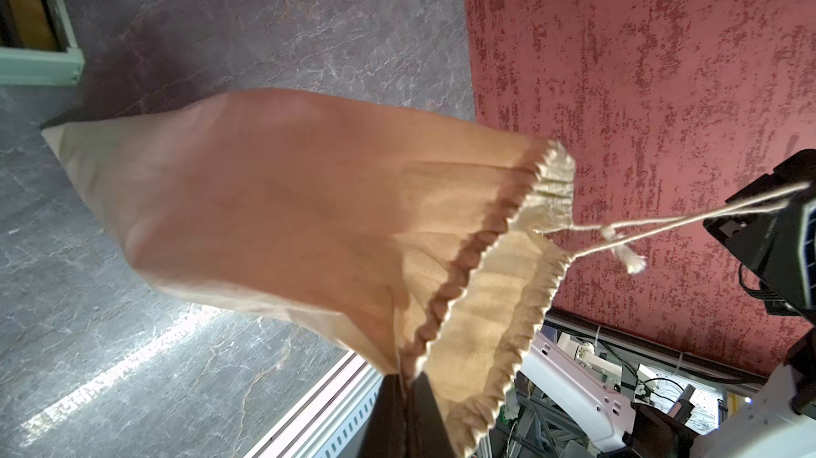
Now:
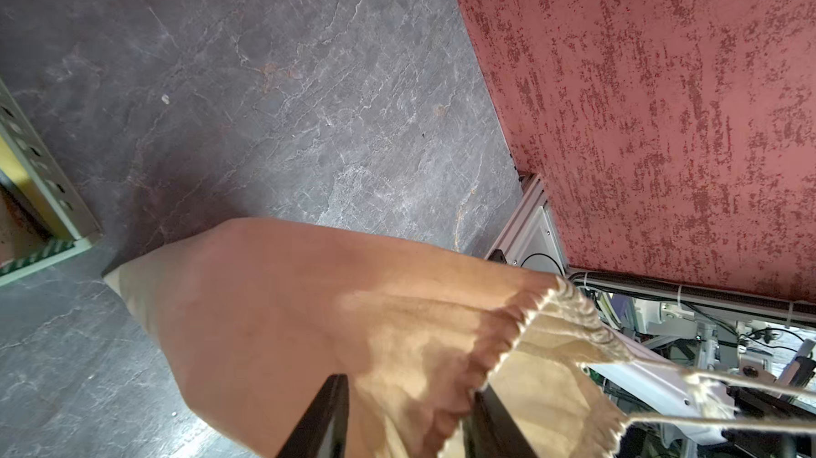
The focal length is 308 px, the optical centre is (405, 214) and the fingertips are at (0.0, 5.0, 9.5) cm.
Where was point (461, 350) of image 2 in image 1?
[486, 198]
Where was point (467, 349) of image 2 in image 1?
[491, 197]
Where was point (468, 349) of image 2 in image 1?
[493, 197]
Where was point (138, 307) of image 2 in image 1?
[83, 169]
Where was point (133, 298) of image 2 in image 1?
[77, 159]
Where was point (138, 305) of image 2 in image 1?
[82, 167]
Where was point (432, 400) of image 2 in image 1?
[467, 230]
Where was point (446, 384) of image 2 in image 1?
[481, 218]
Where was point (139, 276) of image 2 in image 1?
[92, 136]
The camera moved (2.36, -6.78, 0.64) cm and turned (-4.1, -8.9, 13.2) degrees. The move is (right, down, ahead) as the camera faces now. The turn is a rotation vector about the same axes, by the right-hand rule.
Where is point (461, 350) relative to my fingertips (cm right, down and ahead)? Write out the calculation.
Same point in image 1: (486, 198)
Lens distortion: small
Without the rotation = (486, 198) rotated by (4.1, 8.9, -13.2) degrees = (531, 149)
Parallax in y = 149 − 350 = -201 px
Pixels from centre = 149 − 214 = -65 px
Depth = (focal length × move down − pixels from centre × move ahead) ÷ parallax = (308 × (-6.78) − (-65) × 0.64) ÷ (-201) = (-2088.24 − (-41.6)) ÷ (-201) = -2046.64 ÷ (-201) = 10.2 cm
Right of the camera ≈ 1.9 cm
Down from the camera ≈ 4.2 cm
From the fingertips = (right, down, depth) − fingertips = (1.9, 4.2, 10.2) − (0.0, 5.0, 9.5) = (1.9, -0.8, 0.7) cm
Would the fingertips close on that exact spot? maybe
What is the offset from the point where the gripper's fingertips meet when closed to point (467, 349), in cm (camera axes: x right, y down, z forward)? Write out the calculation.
Same point in image 1: (491, 197)
Lens distortion: small
Without the rotation = (491, 197) rotated by (4.1, 8.9, -13.2) degrees = (537, 147)
Parallax in y = 147 − 349 = -202 px
Pixels from centre = 147 − 214 = -67 px
Depth = (focal length × move down − pixels from centre × move ahead) ÷ parallax = (308 × (-6.78) − (-67) × 0.64) ÷ (-202) = (-2088.24 − (-42.88)) ÷ (-202) = -2045.36 ÷ (-202) = 10.1 cm
Right of the camera ≈ 2.0 cm
Down from the camera ≈ 4.2 cm
From the fingertips = (right, down, depth) − fingertips = (2.0, 4.2, 10.1) − (0.0, 5.0, 9.5) = (2.0, -0.8, 0.6) cm
Would the fingertips close on that exact spot? maybe
